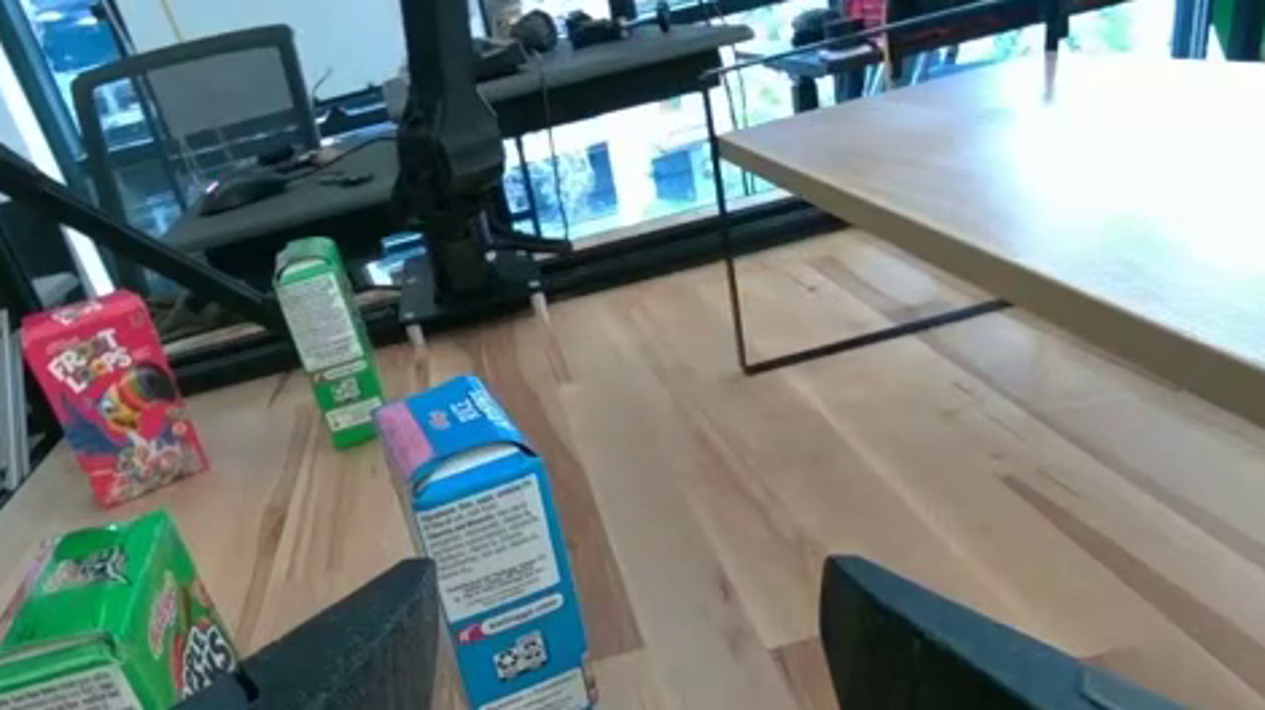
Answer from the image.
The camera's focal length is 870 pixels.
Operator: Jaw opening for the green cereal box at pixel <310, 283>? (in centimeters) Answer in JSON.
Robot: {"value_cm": 4.2}
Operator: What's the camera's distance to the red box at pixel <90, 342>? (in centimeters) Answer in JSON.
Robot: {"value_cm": 54.5}
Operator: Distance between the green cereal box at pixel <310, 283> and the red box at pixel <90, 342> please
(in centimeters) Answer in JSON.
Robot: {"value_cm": 14.9}
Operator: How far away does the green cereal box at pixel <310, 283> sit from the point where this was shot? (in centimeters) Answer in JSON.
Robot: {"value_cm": 53.0}
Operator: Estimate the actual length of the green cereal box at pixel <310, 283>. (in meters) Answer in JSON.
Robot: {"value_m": 0.136}
